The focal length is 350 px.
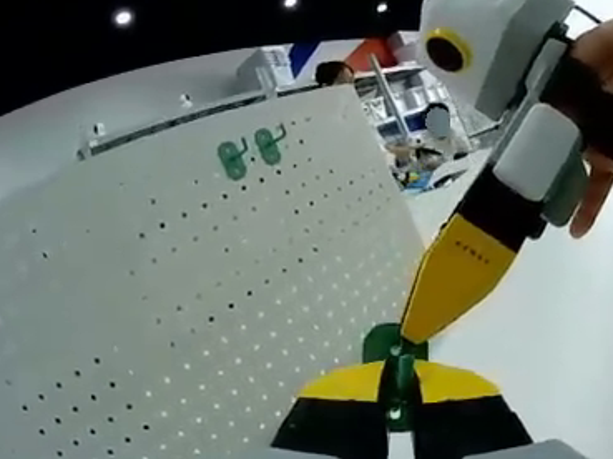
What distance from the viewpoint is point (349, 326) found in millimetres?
441

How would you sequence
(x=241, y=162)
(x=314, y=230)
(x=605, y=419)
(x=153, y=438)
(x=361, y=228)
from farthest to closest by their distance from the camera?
(x=361, y=228) → (x=314, y=230) → (x=241, y=162) → (x=153, y=438) → (x=605, y=419)

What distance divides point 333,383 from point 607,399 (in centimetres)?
26.2

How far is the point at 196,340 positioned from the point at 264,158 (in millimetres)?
217

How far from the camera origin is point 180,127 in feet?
1.162

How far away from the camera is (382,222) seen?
504 millimetres

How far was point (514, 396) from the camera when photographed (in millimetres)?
262

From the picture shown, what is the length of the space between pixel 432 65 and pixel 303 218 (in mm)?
285

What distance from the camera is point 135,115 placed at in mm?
2610

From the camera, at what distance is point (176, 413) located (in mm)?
303

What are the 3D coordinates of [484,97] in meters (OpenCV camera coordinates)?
(0.090, -0.069, 0.156)

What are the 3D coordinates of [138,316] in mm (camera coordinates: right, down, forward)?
(-165, 84, 304)

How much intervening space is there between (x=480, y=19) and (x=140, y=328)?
354 mm

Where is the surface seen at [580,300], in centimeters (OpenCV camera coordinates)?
(31.3, 9.3, 31.4)

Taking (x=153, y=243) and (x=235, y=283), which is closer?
(x=153, y=243)

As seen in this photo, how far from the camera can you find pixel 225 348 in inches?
13.67

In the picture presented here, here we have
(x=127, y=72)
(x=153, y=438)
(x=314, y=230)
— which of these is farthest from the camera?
(x=127, y=72)

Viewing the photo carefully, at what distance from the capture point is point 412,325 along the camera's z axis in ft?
0.396

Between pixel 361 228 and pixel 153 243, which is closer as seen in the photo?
pixel 153 243

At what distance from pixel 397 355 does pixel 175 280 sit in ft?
0.870

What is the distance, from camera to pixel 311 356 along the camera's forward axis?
0.401 meters

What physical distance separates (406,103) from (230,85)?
6.694 feet

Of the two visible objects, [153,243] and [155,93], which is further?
[155,93]
